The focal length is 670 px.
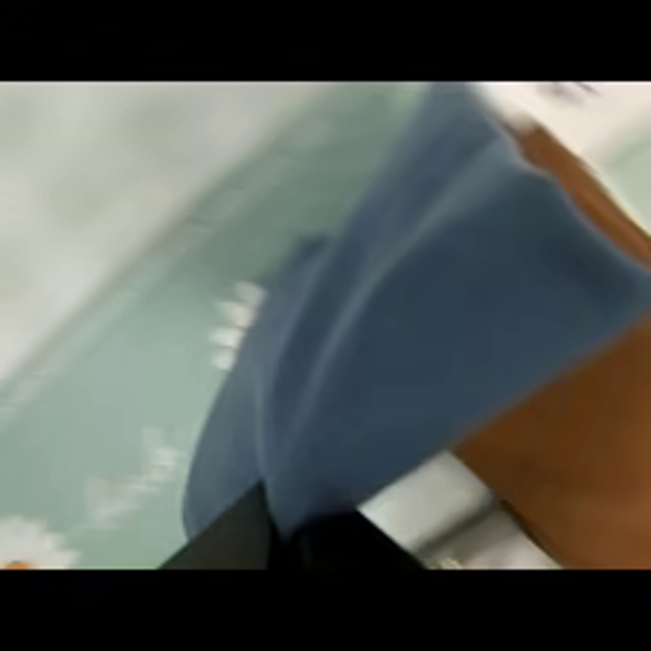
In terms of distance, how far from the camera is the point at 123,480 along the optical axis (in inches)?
22.03

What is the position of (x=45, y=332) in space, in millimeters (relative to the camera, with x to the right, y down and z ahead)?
(-193, -23, 541)

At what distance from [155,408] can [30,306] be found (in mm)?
130

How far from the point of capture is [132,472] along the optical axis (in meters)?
0.56

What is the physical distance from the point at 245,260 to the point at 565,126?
0.23 m

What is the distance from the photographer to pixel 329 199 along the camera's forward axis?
473 mm

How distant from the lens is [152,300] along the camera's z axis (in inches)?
20.38

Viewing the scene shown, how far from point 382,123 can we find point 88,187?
224mm

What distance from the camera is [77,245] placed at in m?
0.52

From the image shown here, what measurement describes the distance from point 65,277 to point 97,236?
43 millimetres

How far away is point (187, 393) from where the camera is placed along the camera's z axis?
52.9cm

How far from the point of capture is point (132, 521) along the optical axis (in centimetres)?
56.7

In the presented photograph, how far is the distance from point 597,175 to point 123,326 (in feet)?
1.16

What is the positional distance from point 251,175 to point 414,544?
0.30m

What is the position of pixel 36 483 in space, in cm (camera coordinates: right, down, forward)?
(-21.3, 10.6, 57.7)

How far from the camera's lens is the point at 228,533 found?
0.485ft

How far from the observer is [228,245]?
49.5 centimetres

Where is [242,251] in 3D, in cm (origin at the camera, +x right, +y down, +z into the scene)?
(-3.0, -8.2, 49.4)
